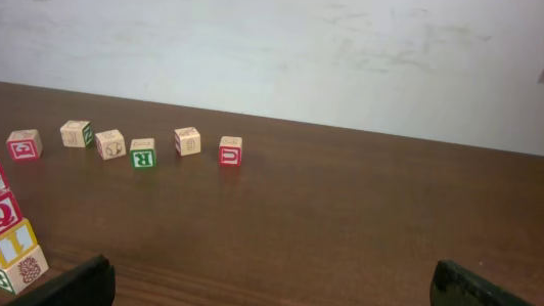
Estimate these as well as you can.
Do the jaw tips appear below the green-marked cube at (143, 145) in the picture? yes
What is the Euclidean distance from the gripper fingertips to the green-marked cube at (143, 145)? roughly 0.392 meters
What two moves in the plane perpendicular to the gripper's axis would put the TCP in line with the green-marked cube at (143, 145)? left by 0.173 meters and down by 0.104 meters
